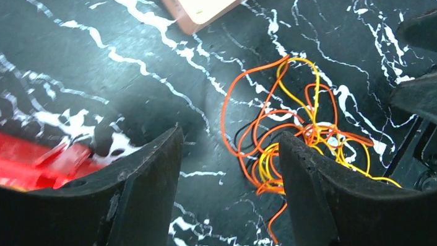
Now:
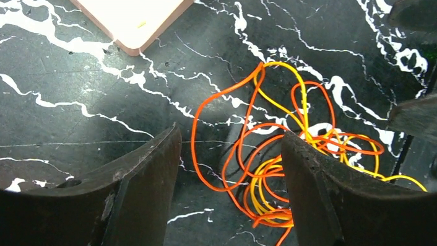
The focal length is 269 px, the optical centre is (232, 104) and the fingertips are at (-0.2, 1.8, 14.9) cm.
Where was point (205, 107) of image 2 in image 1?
[235, 87]
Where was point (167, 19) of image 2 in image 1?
[222, 10]
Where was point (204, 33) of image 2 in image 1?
[244, 28]
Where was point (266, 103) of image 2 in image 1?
[283, 94]
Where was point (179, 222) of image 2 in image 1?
[195, 178]
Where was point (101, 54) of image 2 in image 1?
[164, 29]
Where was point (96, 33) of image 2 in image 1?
[164, 12]
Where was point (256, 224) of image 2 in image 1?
[259, 191]
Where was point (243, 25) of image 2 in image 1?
[275, 29]
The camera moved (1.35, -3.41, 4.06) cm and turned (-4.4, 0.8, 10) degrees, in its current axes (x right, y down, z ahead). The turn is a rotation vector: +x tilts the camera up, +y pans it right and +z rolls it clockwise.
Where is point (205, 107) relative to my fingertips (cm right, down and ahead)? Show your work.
In image 1: (235, 87)
Lens distortion: small
With the camera's turn undone = (235, 87) rotated by (4.4, -0.8, -10) degrees = (226, 66)
Parallax in y = 66 - 107 = -41 px
Pixels from centre = 66 - 104 = -38 px
Depth = (focal length * move down - pixels from centre * move ahead) / parallax = (269 * (-3.41) - (-38) * 4.06) / (-41) = (-917.29 - (-154.28)) / (-41) = -763.01 / (-41) = 18.6 cm
Right of the camera = (x - centre x) * depth / focal length = (205 - 232) * 18.6 / 269 = -1.9 cm
Down from the camera = (y - centre y) * depth / focal length = (107 - 104) * 18.6 / 269 = 0.2 cm
From the fingertips = (right, down, depth) - fingertips = (-1.9, 0.2, 18.6) - (-0.2, 1.8, 14.9) = (-1.7, -1.6, 3.7) cm
Would closing now pinch that exact spot? no
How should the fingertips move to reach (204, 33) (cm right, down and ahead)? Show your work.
In image 1: (244, 28)
Lens distortion: small
With the camera's turn undone = (244, 28) rotated by (4.4, -0.8, -10) degrees = (225, 5)
Parallax in y = 5 - 33 = -28 px
Pixels from centre = 5 - 104 = -99 px
Depth = (focal length * move down - pixels from centre * move ahead) / parallax = (269 * (-3.41) - (-99) * 4.06) / (-28) = (-917.29 - (-401.94)) / (-28) = -515.35 / (-28) = 18.4 cm
Right of the camera = (x - centre x) * depth / focal length = (204 - 232) * 18.4 / 269 = -1.9 cm
Down from the camera = (y - centre y) * depth / focal length = (33 - 104) * 18.4 / 269 = -4.9 cm
From the fingertips = (right, down, depth) - fingertips = (-1.9, -4.9, 18.4) - (-0.2, 1.8, 14.9) = (-1.7, -6.7, 3.5) cm
Would closing now pinch that exact spot? no
